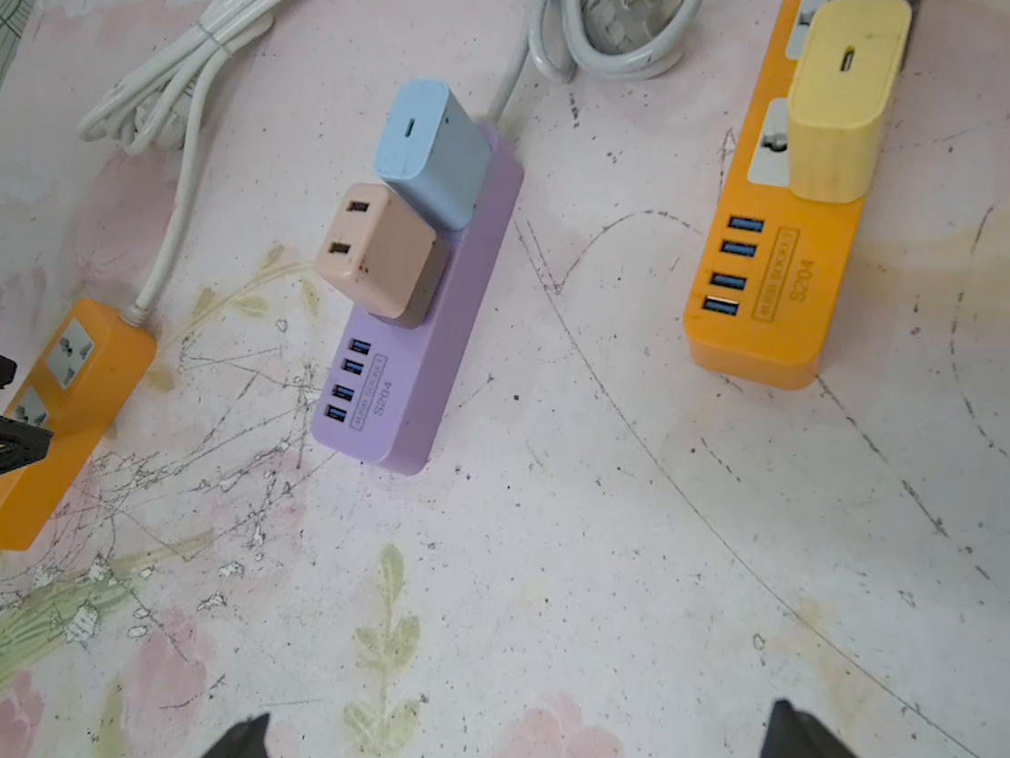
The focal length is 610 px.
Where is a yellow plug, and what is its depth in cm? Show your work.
Position in the image: (851, 60)
Edges: (792, 82), (889, 107)
Apparent size = √((889 - 792)² + (107 - 82)²) = 100 px
Real size ≈ 2.9 cm
Depth = focal length × real size / apparent size = 610 × 2.9 / 100 = 17.7 cm
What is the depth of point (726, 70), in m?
0.28
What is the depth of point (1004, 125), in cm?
23.1
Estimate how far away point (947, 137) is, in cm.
23.8
